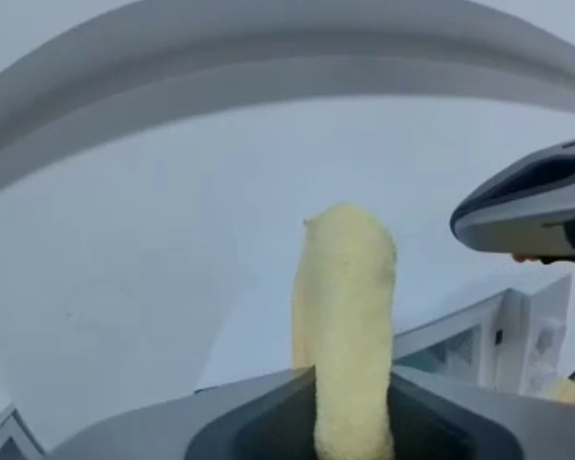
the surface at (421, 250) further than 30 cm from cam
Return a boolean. true
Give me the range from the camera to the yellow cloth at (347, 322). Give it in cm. Estimated at 8.8 cm.
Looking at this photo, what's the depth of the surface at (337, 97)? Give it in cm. It's 48.0 cm away.
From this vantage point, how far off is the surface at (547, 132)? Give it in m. It's roughly 0.480 m from the lens.
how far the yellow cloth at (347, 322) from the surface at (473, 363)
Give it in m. Around 0.276 m.
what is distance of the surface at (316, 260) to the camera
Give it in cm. It's about 10.9 cm away.
